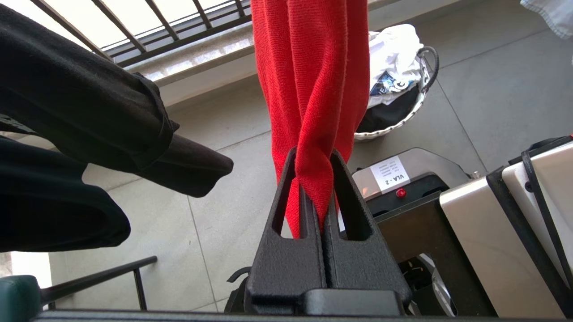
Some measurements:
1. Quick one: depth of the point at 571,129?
119 centimetres
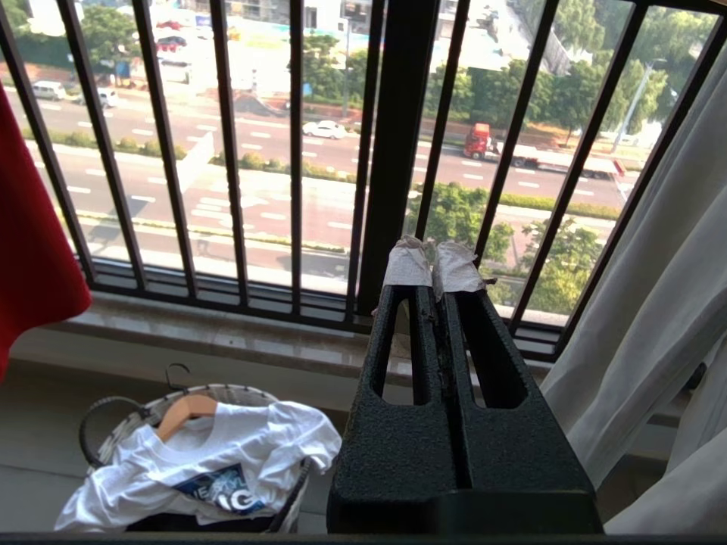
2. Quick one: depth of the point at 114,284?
173 centimetres
